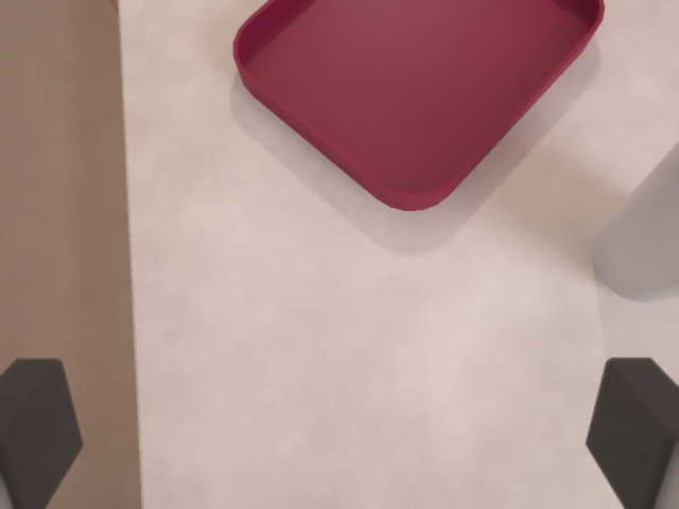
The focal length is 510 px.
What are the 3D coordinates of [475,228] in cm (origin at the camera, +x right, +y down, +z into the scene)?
(6.9, -1.3, 26.0)

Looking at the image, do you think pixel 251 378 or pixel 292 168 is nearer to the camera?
pixel 251 378

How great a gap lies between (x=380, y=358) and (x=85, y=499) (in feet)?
1.94

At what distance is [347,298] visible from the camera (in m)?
0.25

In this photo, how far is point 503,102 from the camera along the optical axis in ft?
0.90

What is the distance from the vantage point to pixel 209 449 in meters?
0.24

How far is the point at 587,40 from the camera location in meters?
0.27

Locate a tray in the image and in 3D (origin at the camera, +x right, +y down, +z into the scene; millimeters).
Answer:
[408, 81], at (38, -95, 281)

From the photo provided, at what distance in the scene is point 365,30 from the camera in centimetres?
29.2

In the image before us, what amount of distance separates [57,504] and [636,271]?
650 millimetres

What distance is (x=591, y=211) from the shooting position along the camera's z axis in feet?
0.85

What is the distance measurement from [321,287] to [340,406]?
57 mm

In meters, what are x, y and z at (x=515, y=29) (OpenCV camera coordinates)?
(0.098, -0.126, 0.288)

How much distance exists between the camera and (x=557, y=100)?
27.8 cm

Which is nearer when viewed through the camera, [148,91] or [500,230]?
[500,230]

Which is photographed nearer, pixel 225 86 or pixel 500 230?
pixel 500 230

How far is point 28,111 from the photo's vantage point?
66.6cm

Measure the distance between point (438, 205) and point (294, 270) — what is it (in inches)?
3.19
